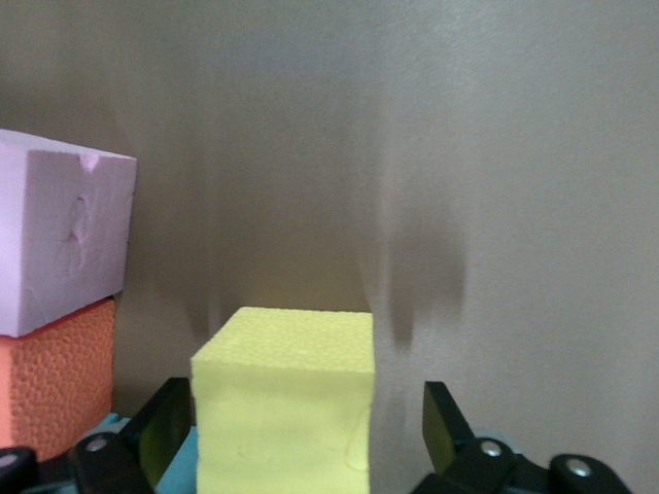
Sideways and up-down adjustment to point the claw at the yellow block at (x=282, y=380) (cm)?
left: 0.5 cm, up: 2.6 cm
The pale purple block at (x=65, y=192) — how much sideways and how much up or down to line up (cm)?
left: 8.2 cm, up: 8.5 cm
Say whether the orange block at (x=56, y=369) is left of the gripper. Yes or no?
yes
